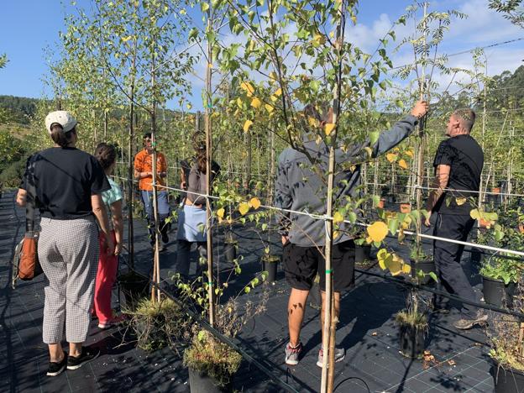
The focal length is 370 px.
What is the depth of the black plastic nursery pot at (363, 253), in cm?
572.3
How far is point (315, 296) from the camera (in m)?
4.14
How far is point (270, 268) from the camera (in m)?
5.01
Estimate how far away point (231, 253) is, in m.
6.20
